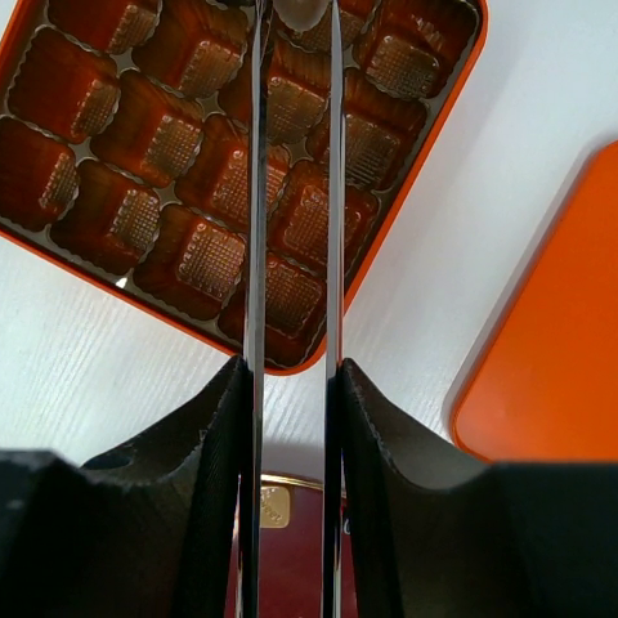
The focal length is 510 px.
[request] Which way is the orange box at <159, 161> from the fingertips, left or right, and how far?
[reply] Left by 2.9 inches.
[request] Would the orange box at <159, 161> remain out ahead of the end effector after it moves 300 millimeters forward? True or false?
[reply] False.
